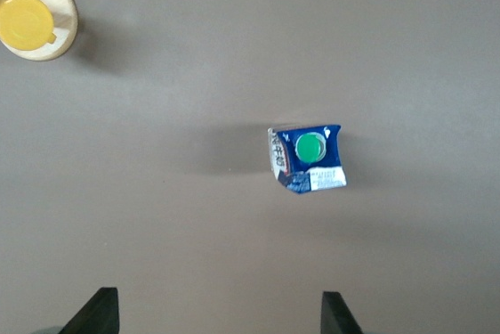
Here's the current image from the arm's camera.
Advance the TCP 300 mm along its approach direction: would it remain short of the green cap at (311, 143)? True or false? false
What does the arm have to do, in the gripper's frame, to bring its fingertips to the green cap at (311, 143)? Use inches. You'd move 3.4 in right, 3.2 in up and 8.7 in forward.
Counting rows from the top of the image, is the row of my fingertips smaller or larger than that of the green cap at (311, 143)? The row number is larger for the fingertips.
